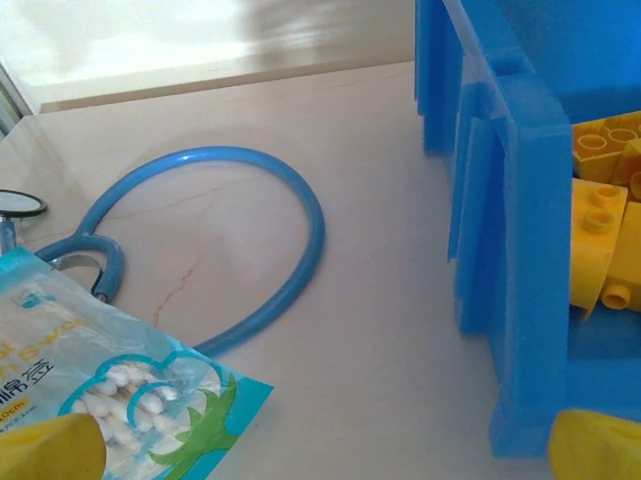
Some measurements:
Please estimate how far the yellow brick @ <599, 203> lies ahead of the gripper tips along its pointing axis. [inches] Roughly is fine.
Roughly 4 in.
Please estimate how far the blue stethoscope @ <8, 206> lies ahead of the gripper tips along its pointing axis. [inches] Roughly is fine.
Roughly 8 in.
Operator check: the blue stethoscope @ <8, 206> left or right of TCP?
Left.
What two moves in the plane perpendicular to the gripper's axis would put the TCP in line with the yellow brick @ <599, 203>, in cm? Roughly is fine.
Right by 11 cm / up by 2 cm.
